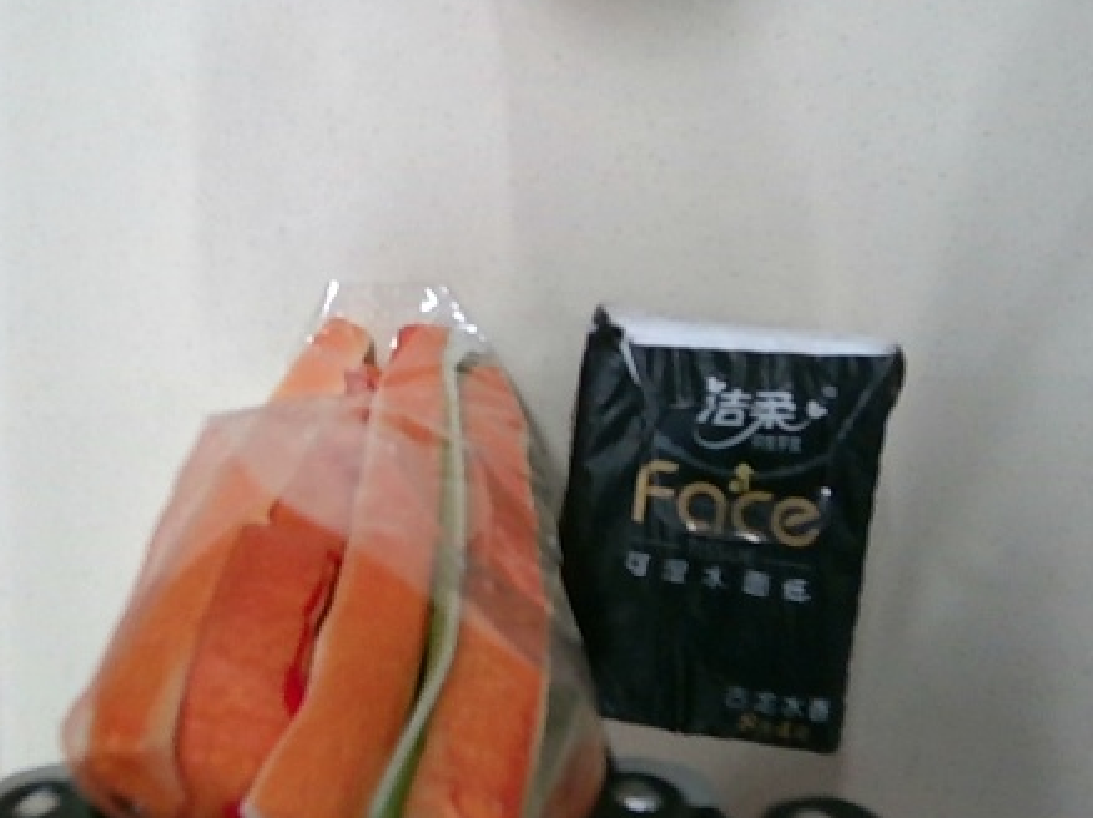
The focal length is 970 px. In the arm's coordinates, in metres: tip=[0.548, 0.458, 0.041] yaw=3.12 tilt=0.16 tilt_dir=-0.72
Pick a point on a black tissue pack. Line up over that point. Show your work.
Black tissue pack: pixel (737, 517)
Where the gripper would land: (370, 698)
Error right in the picture ≈ 0.060 m
Error up in the picture ≈ 0.027 m
Picture right, in the arm's axes = (cos(yaw), sin(yaw)) = (cos(3.12), sin(3.12)) = (-1.000, 0.022)
Picture up, in the arm's axes = (-sin(yaw), cos(yaw)) = (-0.022, -1.000)
Move = error right × picture right + error up × picture up = 0.060 × (-1.000, 0.022) + 0.027 × (-0.022, -1.000) = (-0.061, -0.026) m
Goal = tip + move = (0.548, 0.458) + (-0.061, -0.026) = (0.487, 0.432) m
Length of the move = √((-0.061)² + (-0.026)²) = 0.066 m
Already lined up (within 0.02 m)? 0.066 ≥ 0.02, so no
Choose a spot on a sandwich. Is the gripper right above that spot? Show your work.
Sandwich: pixel (345, 629)
Where the gripper would land: (370, 698)
Error right in the picture ≈ 0.007 m, after correcting for the viewing angle (in raw pixels, the point is left of the landing spot)
Error up in the picture ≈ 0.026 m
Picture right, in the arm's axes = (cos(yaw), sin(yaw)) = (cos(3.12), sin(3.12)) = (-1.000, 0.022)
Picture up, in the arm's axes = (-sin(yaw), cos(yaw)) = (-0.022, -1.000)
Move = error right × picture right + error up × picture up = 0.007 × (-1.000, 0.022) + 0.026 × (-0.022, -1.000) = (-0.008, -0.026) m
Goal = tip + move = (0.548, 0.458) + (-0.008, -0.026) = (0.540, 0.432) m
Length of the move = √((-0.008)² + (-0.026)²) = 0.027 m
Lined up (within 0.02 m)? 0.027 ≥ 0.02, so no
